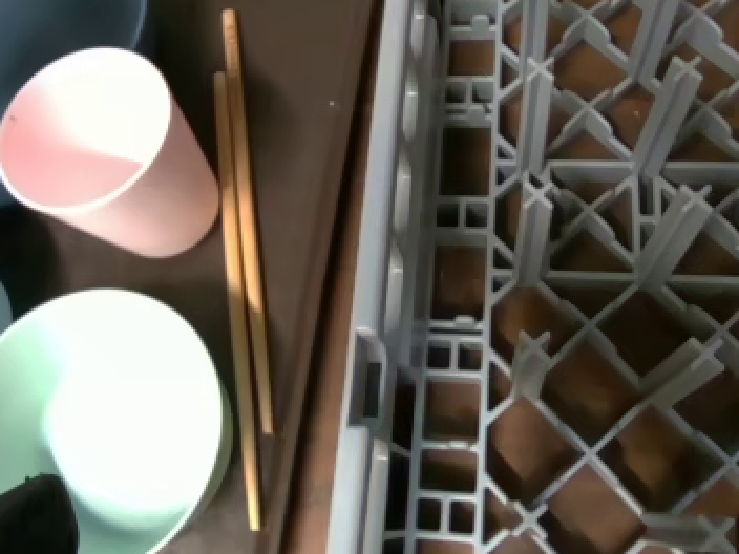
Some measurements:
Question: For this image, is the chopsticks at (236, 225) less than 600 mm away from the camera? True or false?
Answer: True

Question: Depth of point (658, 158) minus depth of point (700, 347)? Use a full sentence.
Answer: Behind point (700, 347), at a greater camera distance, sits point (658, 158), by 70 mm.

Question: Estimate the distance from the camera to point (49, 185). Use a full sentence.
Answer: Along the camera's viewing axis, point (49, 185) is 296 mm out.

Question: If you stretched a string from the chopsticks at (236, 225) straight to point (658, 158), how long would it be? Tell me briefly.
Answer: Straight-line distance, the chopsticks at (236, 225) to point (658, 158): 202 mm.

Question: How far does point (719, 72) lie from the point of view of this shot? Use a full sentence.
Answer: The distance between the camera and point (719, 72) comes out to 327 mm.

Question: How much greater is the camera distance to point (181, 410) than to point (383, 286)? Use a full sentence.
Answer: The front-to-back separation from point (383, 286) back to point (181, 410) is 88 mm.

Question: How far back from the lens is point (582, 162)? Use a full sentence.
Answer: The camera sees point (582, 162) at a depth of 313 mm.

